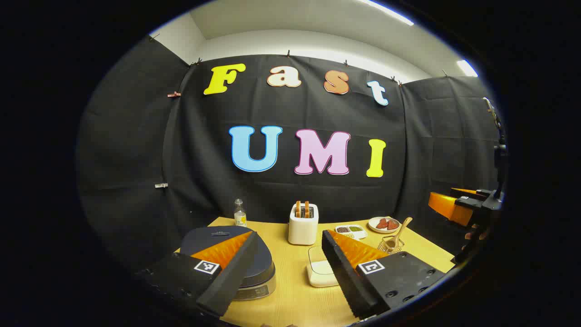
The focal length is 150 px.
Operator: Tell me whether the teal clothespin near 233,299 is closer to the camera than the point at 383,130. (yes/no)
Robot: Not in this picture.
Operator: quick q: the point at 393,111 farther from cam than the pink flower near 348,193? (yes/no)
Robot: No pink flower in this image.
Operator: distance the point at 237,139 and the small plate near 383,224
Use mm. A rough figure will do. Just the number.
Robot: 1074
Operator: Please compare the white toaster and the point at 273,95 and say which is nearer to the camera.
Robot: white toaster
